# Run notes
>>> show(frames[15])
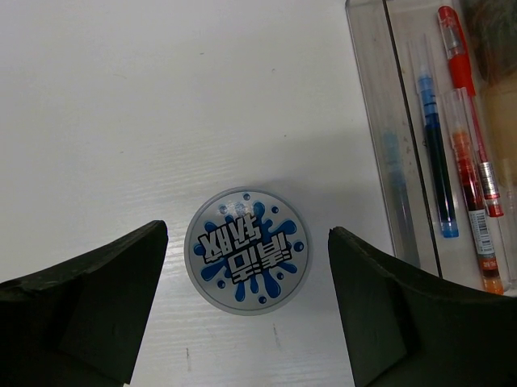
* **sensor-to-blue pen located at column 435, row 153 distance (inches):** 8.5
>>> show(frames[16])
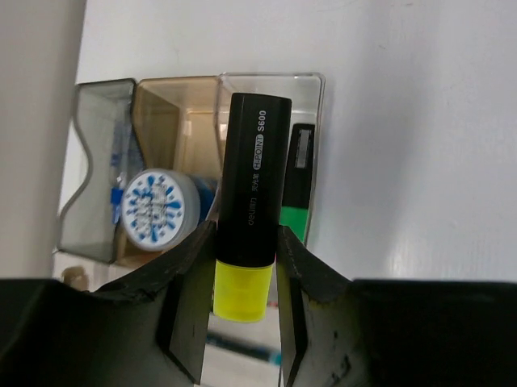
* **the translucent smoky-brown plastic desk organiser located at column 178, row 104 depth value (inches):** 12.4
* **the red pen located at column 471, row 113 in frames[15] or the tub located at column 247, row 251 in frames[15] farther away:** red pen
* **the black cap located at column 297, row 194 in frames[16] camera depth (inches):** 10.3
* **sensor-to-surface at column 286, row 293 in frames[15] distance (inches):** 6.1
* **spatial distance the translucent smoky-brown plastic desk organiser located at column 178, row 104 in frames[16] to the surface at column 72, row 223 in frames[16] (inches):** 6.1
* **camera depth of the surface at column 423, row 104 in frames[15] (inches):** 8.7
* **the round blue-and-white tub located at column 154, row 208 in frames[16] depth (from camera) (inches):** 9.7
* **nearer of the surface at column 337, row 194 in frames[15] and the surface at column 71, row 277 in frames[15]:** surface at column 71, row 277 in frames[15]
